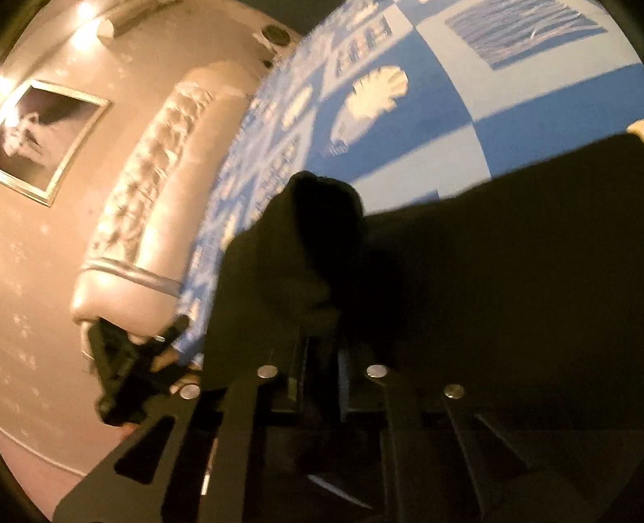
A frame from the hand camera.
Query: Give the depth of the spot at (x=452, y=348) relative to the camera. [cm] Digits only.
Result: 10.0
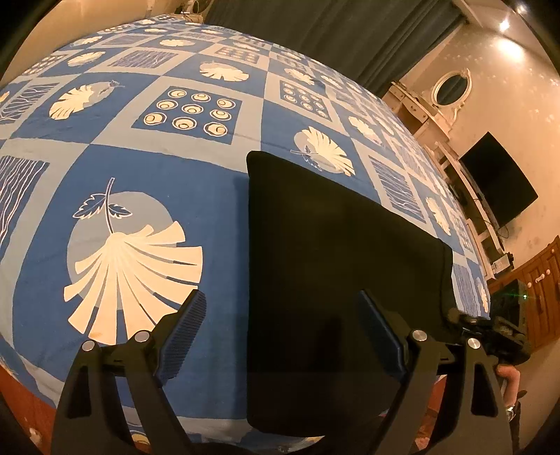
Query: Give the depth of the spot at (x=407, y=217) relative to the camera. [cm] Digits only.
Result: 38.1
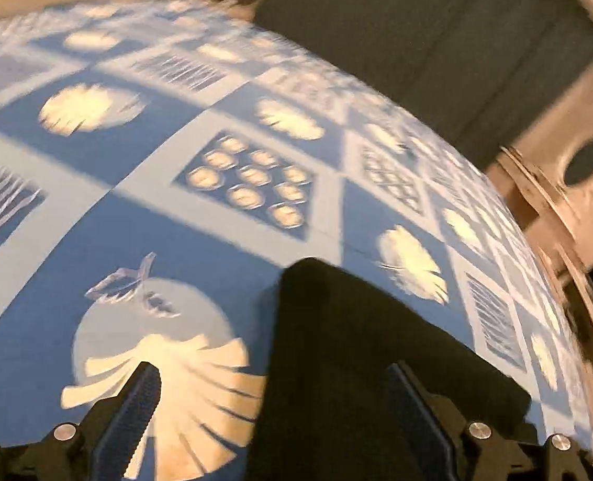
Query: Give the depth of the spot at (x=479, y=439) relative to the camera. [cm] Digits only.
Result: 6.0
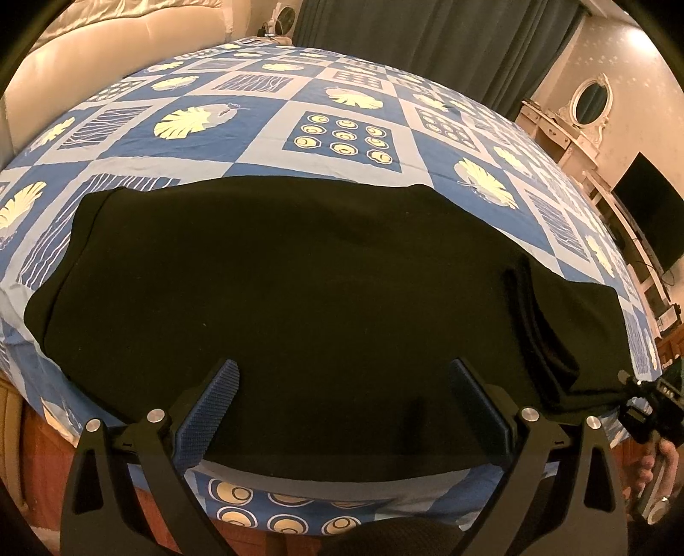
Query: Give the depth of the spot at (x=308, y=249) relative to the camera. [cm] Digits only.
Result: 16.1
